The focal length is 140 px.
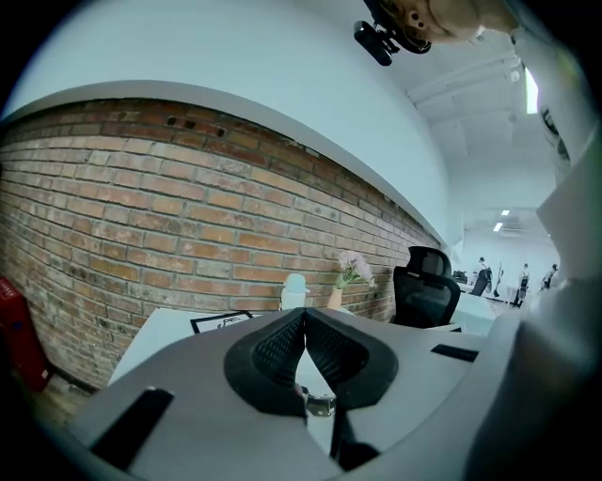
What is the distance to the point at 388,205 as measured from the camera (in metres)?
0.856

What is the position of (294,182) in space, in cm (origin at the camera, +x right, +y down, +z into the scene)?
(-2.8, -22.3, 52.9)

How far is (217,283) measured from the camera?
41.6 centimetres

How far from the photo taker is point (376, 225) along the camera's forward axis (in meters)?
0.799

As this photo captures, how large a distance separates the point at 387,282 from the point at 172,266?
118.1 cm

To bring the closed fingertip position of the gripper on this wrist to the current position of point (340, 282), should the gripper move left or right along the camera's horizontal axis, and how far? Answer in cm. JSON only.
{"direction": "right", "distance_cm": 15.4}

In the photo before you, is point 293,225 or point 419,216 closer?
point 293,225

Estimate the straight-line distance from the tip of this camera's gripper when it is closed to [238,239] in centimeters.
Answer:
40.3

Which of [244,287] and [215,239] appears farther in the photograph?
[244,287]

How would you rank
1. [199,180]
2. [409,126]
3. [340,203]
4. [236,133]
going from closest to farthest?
1. [199,180]
2. [236,133]
3. [340,203]
4. [409,126]

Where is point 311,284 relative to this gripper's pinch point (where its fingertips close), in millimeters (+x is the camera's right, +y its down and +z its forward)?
(34, 138, 485)

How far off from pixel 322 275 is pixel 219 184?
1.763 ft

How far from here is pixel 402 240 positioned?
99.1 cm

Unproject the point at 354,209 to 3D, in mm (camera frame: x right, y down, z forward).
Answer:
(267, -154, 695)

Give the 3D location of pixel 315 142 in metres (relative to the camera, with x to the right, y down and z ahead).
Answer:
(0.050, -0.362, 0.464)

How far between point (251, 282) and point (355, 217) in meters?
0.570

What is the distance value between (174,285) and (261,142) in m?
0.572

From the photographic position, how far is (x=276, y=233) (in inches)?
19.95

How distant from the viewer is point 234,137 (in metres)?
0.405

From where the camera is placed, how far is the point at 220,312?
1.379ft

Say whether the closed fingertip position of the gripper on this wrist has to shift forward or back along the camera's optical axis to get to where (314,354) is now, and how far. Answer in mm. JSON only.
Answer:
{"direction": "back", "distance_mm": 28}

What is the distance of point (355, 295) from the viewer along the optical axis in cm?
74.2

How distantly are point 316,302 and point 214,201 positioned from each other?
22.54 inches

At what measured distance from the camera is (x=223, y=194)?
1.350 ft

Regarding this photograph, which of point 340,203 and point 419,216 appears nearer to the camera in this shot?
point 340,203

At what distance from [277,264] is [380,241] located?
0.672 metres

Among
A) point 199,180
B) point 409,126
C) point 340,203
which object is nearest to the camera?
point 199,180
